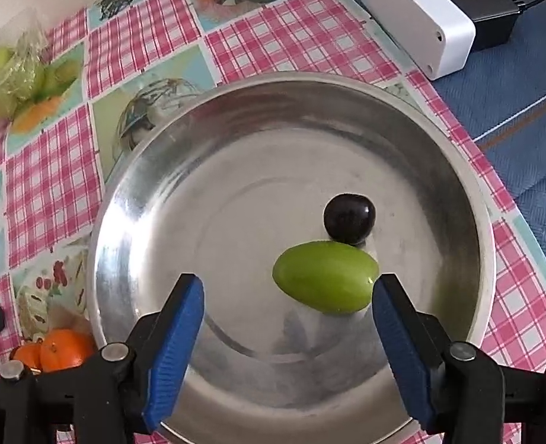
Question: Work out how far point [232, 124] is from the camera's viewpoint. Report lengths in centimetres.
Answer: Point [232, 124] sits about 23.2 centimetres away.

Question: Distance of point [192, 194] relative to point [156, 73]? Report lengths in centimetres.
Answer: roughly 12.5 centimetres

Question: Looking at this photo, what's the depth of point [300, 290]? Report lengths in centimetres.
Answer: Estimated at 17.6 centimetres.

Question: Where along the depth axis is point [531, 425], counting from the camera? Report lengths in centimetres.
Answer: 5.8 centimetres.

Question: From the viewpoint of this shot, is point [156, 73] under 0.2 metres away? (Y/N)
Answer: N.

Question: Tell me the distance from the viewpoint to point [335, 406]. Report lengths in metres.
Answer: Close to 0.179 metres.

